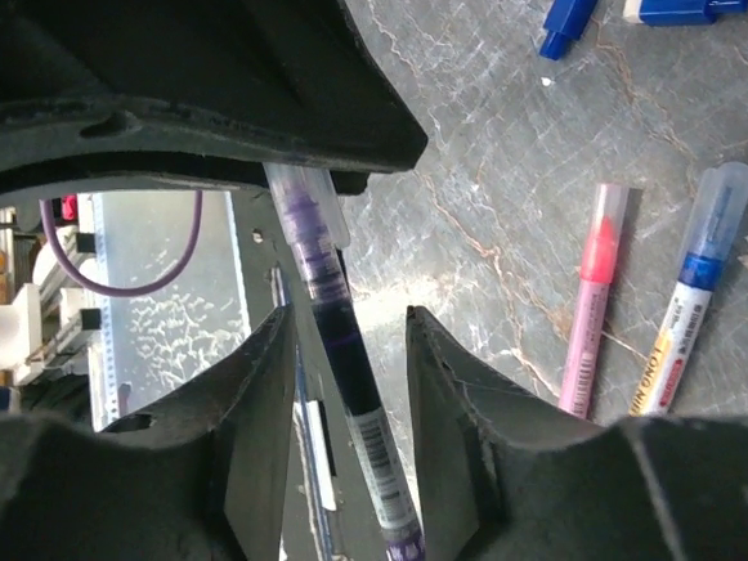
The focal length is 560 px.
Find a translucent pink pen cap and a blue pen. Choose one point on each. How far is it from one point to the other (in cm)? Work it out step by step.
Translucent pink pen cap: at (608, 214), depth ≈ 21.5 cm
Blue pen: at (726, 184), depth ≈ 18.5 cm
Offset in the image plane ≈ 2.7 cm
Depth offset = 21.5 - 18.5 = 3.0 cm
Straight-line distance = sqrt(offset in the image plane^2 + depth offset^2) = sqrt(2.7^2 + 3.0^2) = 4.0 cm
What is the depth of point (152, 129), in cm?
9.4
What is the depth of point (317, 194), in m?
0.131
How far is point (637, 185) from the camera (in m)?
0.215
